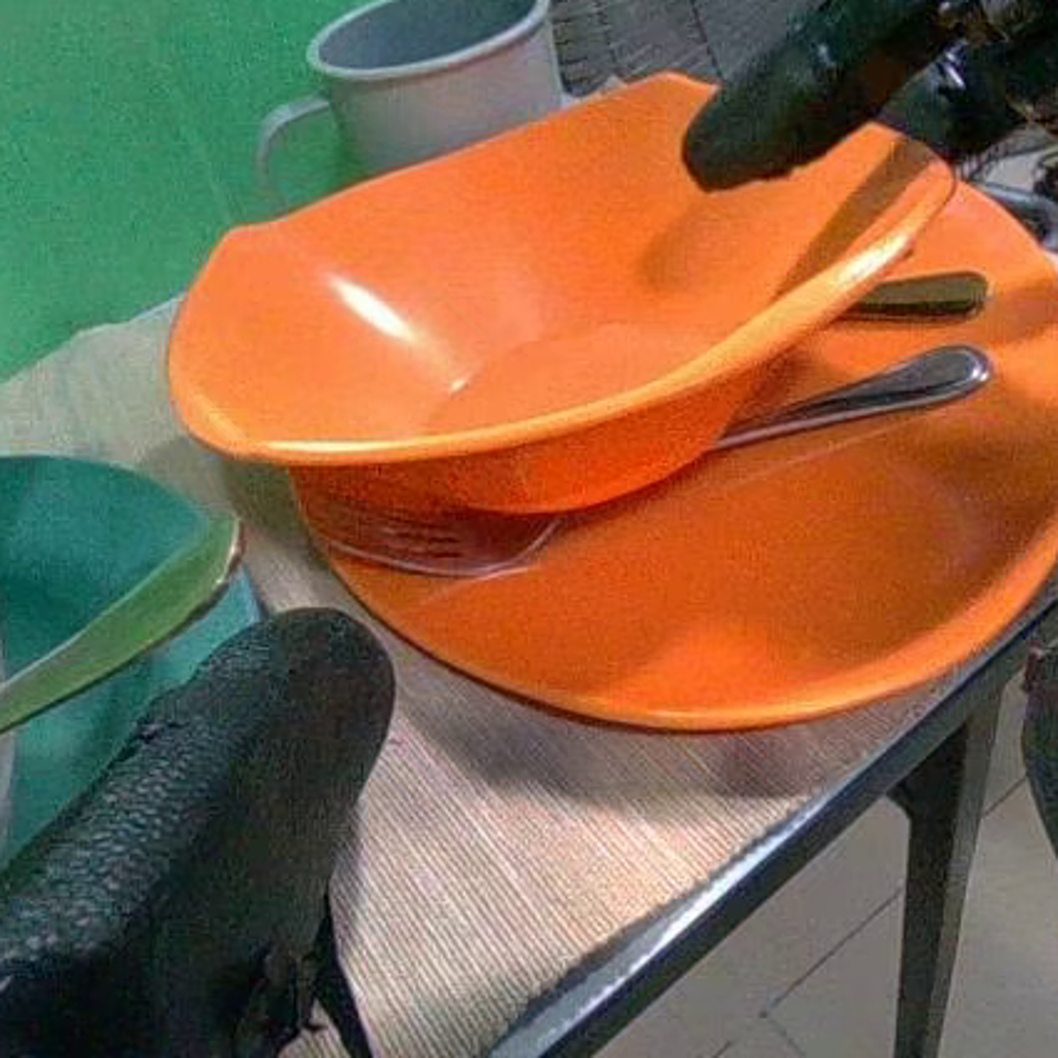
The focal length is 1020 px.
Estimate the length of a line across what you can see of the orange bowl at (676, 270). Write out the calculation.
Actual size ~ 15.7 cm
Opposite edges: (209, 442), (948, 171)
Size in the image = sqrt((948 - 209)**2 + (442 - 171)**2) = 787 px
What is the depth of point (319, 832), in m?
0.08
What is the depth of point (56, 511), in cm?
24.7
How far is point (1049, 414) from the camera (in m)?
0.24
